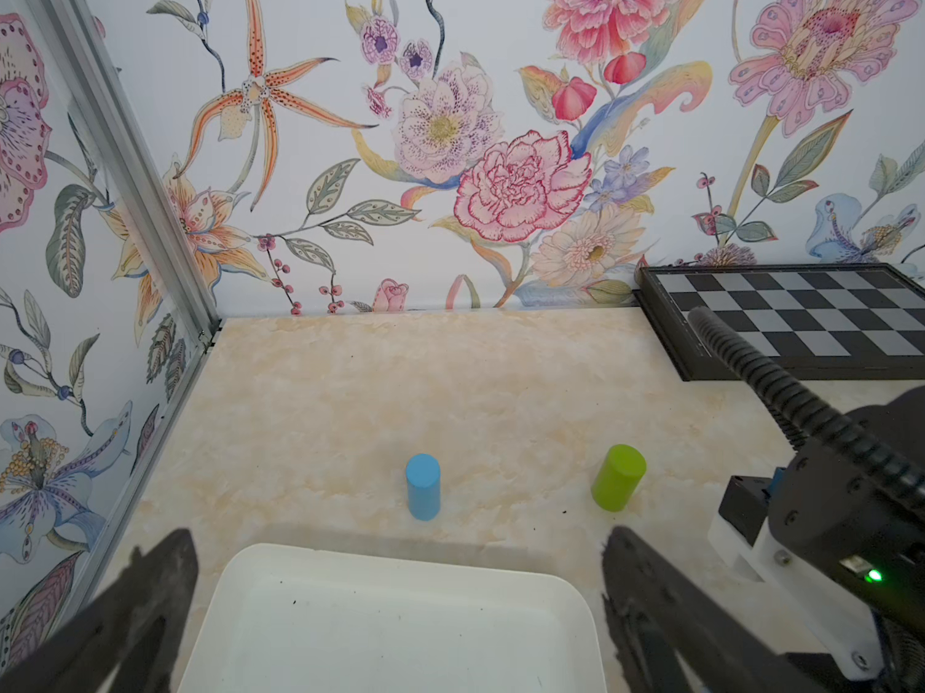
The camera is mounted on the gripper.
Placing cropped thumbnails of the small blue cylinder at (423, 472) and the green cylinder at (624, 467) side by side in their original left-to-right order, which would be at the left end, the small blue cylinder at (423, 472) or the green cylinder at (624, 467)?
the small blue cylinder
After a 180-degree roll of the camera about its lens axis, is the small blue cylinder at (423, 472) pictured to the right or left of the green cylinder at (624, 467)?
right
